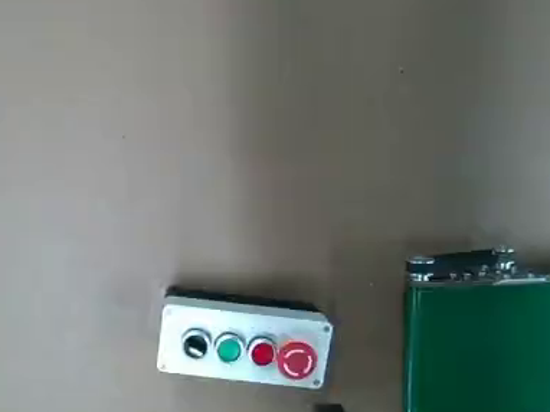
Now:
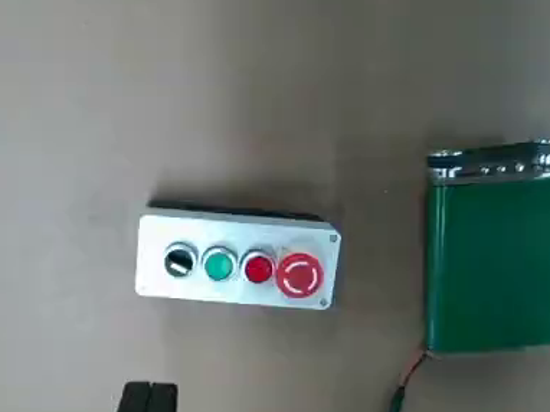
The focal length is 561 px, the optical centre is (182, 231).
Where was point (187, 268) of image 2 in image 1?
[203, 351]
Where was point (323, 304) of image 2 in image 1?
[316, 384]
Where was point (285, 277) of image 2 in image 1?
[285, 361]
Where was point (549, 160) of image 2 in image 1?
[508, 266]
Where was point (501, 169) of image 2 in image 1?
[467, 274]
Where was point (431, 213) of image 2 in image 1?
[408, 310]
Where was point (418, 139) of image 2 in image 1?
[399, 242]
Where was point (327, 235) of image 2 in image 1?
[321, 326]
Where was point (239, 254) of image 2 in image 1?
[247, 340]
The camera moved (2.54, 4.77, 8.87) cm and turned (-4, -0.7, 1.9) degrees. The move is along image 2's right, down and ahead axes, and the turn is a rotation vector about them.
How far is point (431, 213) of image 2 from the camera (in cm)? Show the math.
Same point in image 1: (408, 310)
Lens distortion: small
With the camera's turn undone = (408, 310) rotated by (4, 0.7, -1.9) degrees = (416, 263)
Disparity in y = 263 − 213 = 50 px
Pixels from centre = 263 − 231 = 32 px
Depth = (focal length × move down − pixels from centre × move ahead) ÷ disparity = (561 × 4.77 − 32 × 8.87) ÷ 50 = (2675.97 − 283.84) ÷ 50 = 2392.13 ÷ 50 = 47.8 cm
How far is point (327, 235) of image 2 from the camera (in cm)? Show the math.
Same point in image 1: (321, 326)
Lens distortion: small
With the camera's turn undone = (321, 326) rotated by (4, 0.7, -1.9) degrees = (329, 282)
Disparity in y = 282 − 235 = 47 px
Pixels from centre = 282 − 231 = 51 px
Depth = (focal length × move down − pixels from centre × move ahead) ÷ disparity = (561 × 4.77 − 51 × 8.87) ÷ 47 = (2675.97 − 452.37) ÷ 47 = 2223.6 ÷ 47 = 47.3 cm
